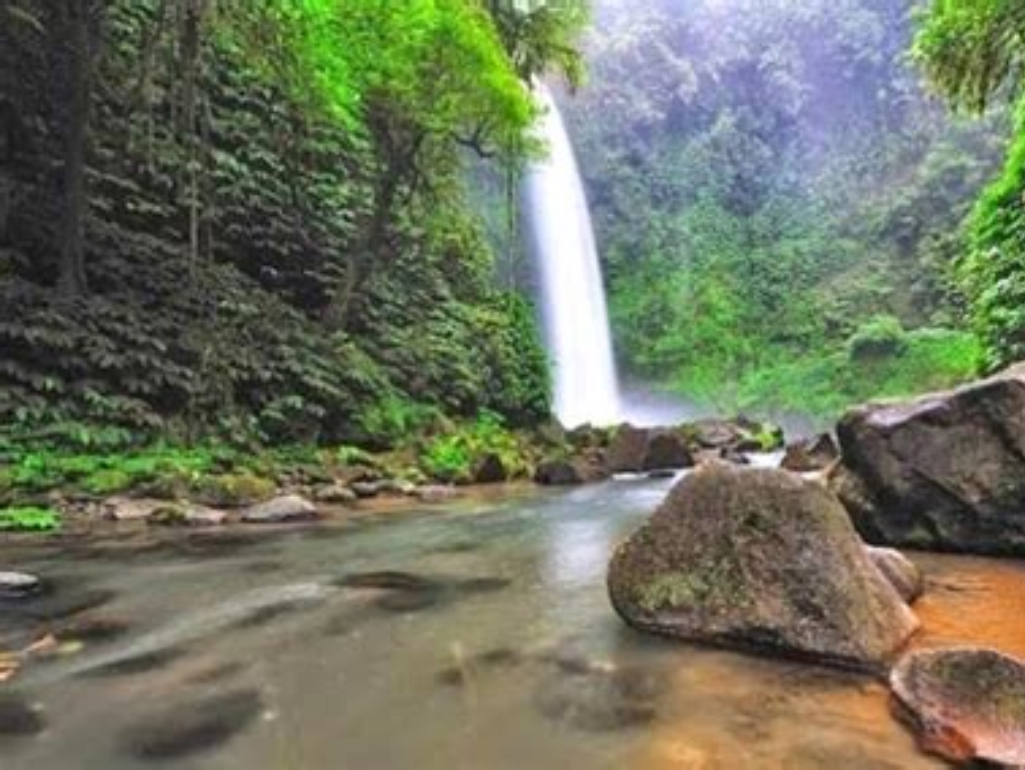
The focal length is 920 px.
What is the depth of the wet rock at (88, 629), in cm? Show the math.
Edges: (58, 630), (128, 629)
Real size ≈ 36.5 cm
Size in pixels = √((128 - 58)² + (630 - 629)²) = 70 px
Depth = focal length · real size / size in pixels = 920 · 36.5 / 70 = 479.7 cm
